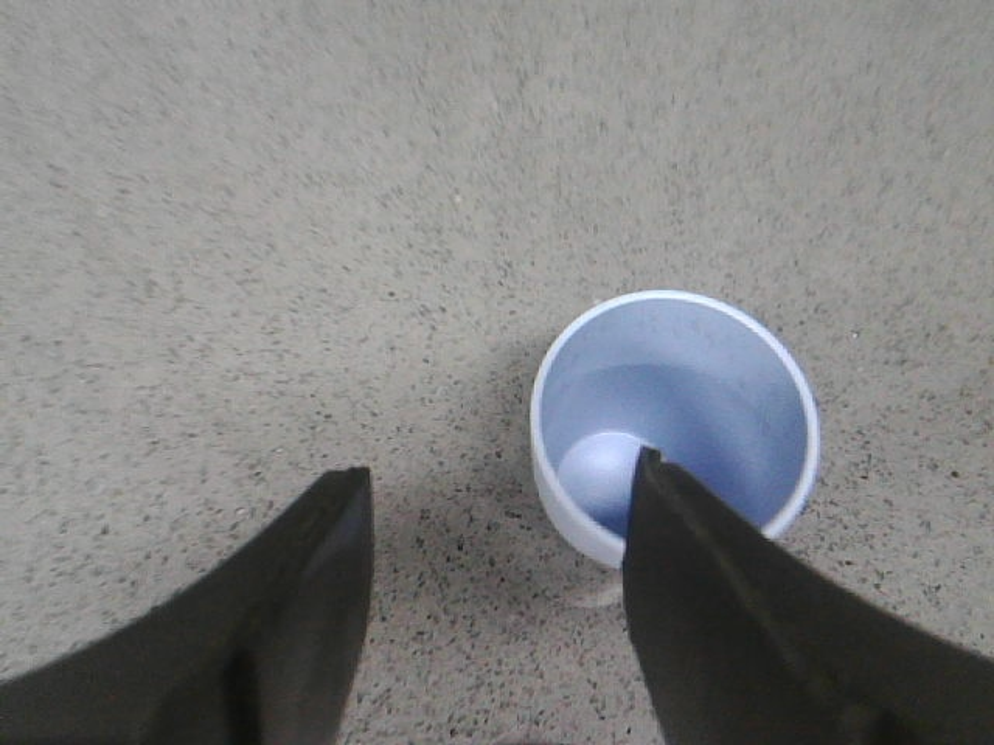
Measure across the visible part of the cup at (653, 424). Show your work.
Physical span ≈ 7.9 cm
Edges: (532, 448), (811, 394)
Apparent span = √((811 - 532)² + (448 - 394)²) = 284 px
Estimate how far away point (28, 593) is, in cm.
29.1
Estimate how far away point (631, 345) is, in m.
0.25
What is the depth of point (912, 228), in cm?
35.7
